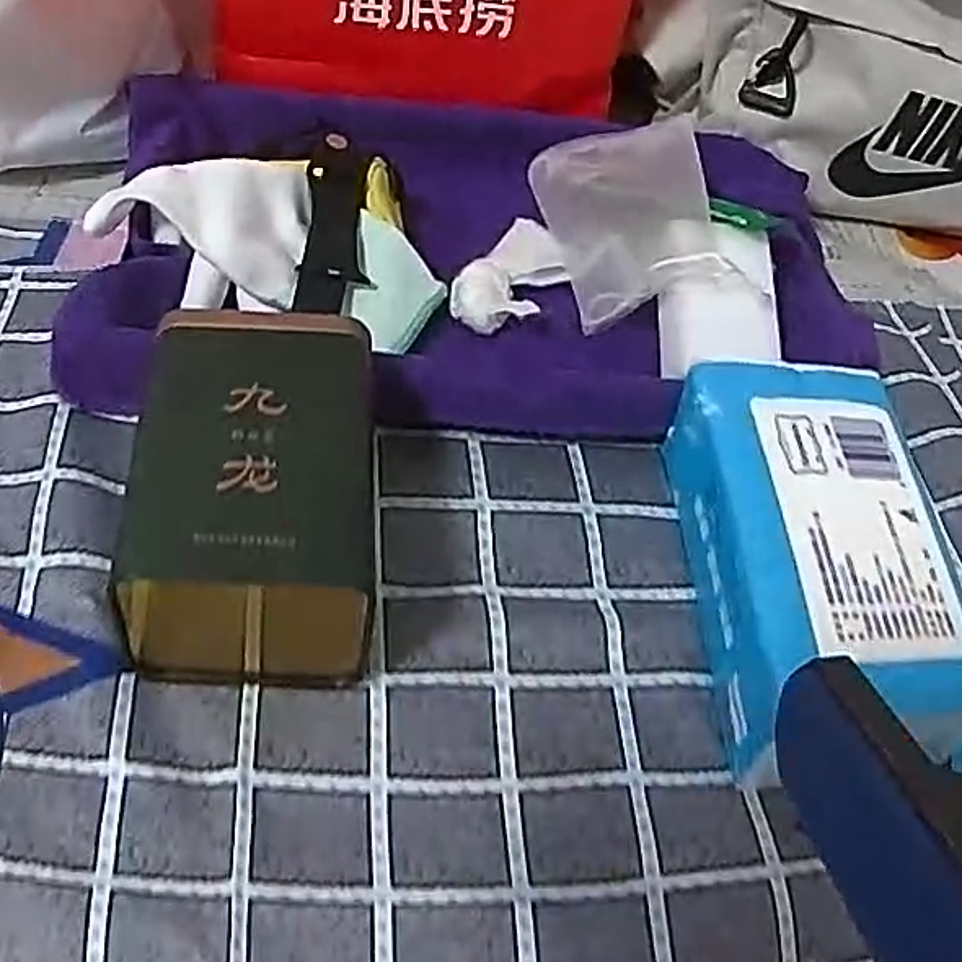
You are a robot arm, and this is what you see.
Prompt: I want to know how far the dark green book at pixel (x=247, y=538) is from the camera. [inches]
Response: 11.6

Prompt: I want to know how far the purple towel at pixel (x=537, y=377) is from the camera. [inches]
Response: 15.5

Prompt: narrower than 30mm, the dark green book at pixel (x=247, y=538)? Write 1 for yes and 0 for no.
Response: 0

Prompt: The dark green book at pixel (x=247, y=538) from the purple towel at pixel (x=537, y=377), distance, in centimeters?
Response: 15.1

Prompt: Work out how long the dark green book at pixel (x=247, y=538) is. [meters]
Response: 0.128

